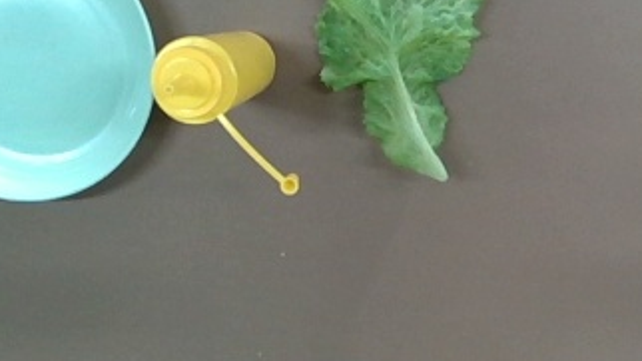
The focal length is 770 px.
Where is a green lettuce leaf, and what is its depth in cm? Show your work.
Location: (399, 32)
Edge pixels: (317, 33), (463, 66)
Size in pixels = √((463 − 317)² + (66 − 33)²) = 150 px
True size ≈ 10.6 cm
Depth = focal length × true size ÷ size in pixels = 770 × 10.6 ÷ 150 = 54.4 cm
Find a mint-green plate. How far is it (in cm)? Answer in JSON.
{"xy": [12, 38], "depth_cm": 55.1}
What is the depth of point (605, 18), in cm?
54.7
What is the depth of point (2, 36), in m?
0.551
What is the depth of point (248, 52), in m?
0.471
